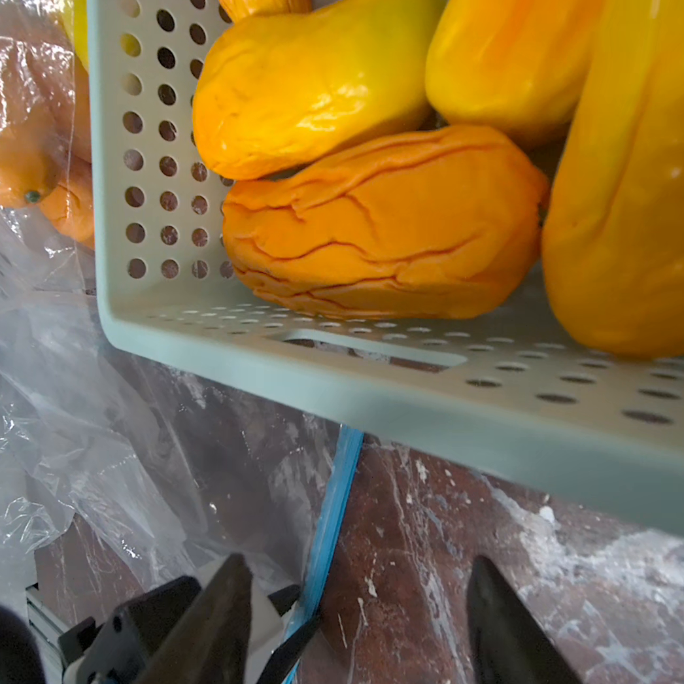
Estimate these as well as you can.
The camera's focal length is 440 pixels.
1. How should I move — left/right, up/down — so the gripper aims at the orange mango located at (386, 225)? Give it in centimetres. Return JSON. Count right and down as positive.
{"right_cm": 0.8, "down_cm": -5.6}
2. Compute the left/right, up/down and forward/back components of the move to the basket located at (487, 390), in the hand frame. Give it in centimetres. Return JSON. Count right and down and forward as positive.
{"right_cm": 2.7, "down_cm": -3.5, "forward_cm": 1.4}
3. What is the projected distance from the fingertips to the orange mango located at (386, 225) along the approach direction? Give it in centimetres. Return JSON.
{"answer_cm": 5.6}
